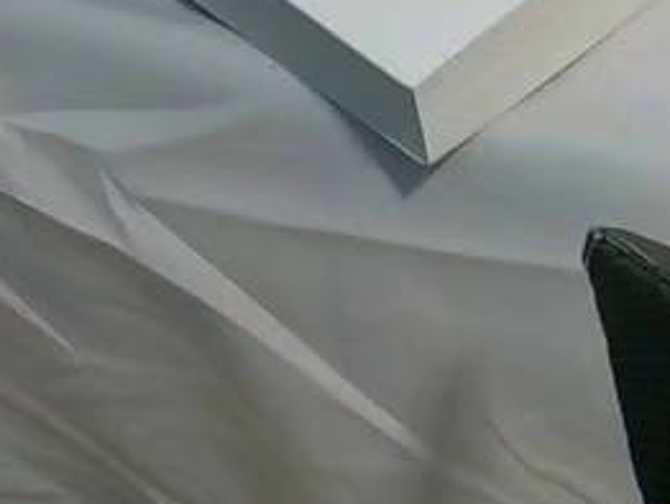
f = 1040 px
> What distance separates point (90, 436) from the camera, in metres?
0.253
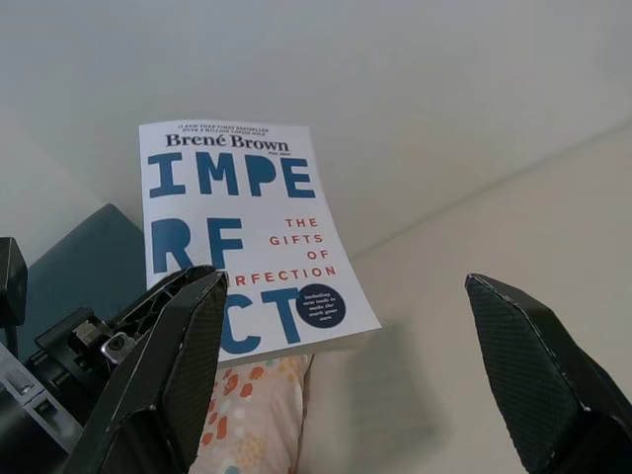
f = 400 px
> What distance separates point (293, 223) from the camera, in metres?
0.285
